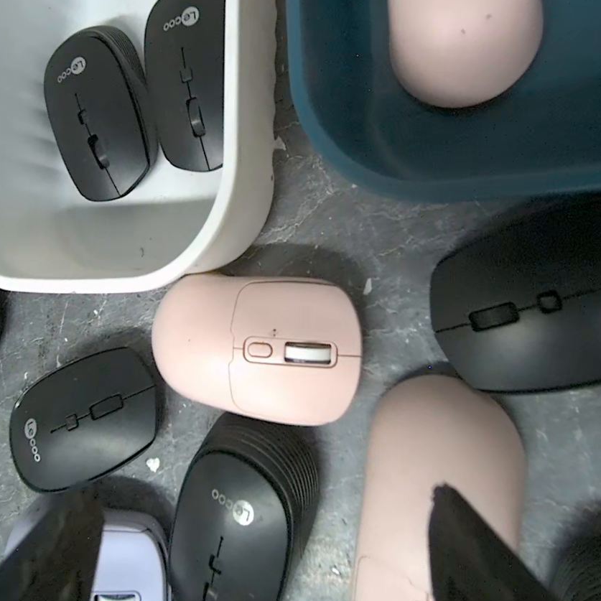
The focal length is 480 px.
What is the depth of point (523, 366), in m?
0.172
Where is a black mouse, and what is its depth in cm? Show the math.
Location: (248, 492)
Edges: (176, 509), (302, 551)
Span in the image = sqrt((302 - 176)^2 + (551 - 509)^2) = 133 px
Real span: about 5.8 cm
Depth = focal length * real span / span in the image = 480 * 5.8 / 133 = 20.9 cm
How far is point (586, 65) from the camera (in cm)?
19.0
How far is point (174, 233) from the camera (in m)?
0.263
